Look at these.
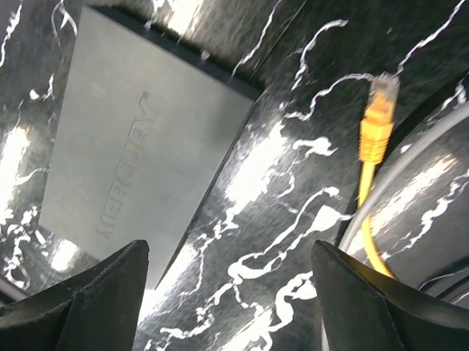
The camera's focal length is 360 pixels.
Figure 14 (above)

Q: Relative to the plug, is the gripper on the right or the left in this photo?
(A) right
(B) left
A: B
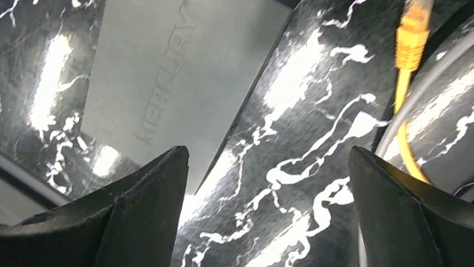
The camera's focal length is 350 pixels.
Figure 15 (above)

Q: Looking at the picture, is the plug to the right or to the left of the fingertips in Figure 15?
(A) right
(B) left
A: A
